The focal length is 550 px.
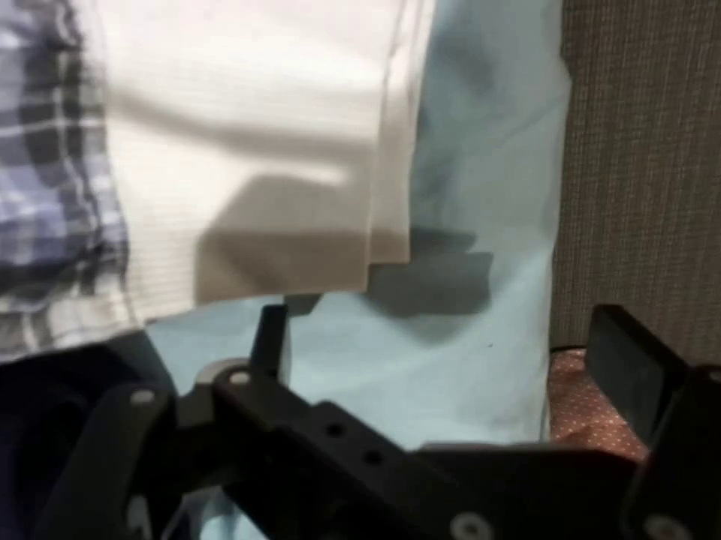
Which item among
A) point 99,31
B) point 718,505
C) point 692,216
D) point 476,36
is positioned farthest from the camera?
point 692,216

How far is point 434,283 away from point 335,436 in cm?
10.5

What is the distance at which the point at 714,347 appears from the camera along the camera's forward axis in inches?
48.90

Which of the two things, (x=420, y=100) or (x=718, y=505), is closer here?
(x=718, y=505)

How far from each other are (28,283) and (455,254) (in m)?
0.126

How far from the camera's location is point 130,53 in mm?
129

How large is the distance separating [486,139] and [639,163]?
1004 mm

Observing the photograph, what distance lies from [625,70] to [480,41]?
3.109ft

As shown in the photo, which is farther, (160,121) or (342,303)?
(342,303)

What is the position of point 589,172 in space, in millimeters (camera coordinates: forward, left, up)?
(1047, -425, 183)

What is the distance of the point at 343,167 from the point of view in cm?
14.7

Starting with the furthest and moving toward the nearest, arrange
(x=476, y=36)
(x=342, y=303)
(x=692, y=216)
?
(x=692, y=216)
(x=342, y=303)
(x=476, y=36)

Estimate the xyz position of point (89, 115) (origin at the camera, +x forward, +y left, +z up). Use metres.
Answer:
(0.132, 0.066, 0.038)

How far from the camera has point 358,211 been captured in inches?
6.09

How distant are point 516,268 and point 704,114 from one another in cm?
100.6

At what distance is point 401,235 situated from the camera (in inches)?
6.53

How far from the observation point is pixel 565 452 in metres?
0.098

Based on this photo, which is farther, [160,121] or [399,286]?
[399,286]

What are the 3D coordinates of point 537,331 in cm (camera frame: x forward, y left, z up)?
(21.2, -6.7, -2.3)

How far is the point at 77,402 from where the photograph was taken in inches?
6.03

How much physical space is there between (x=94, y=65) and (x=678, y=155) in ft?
3.672

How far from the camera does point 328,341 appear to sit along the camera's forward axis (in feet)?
0.637

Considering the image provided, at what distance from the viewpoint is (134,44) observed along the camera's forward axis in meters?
0.128
